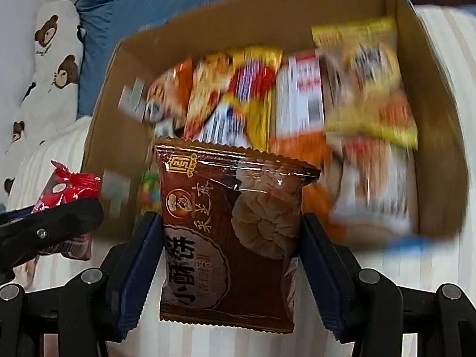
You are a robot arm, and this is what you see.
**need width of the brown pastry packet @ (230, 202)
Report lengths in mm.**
51 mm.

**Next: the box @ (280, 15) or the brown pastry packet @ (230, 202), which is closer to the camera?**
The brown pastry packet.

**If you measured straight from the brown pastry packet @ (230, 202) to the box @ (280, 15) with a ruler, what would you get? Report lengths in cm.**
24.9 cm.

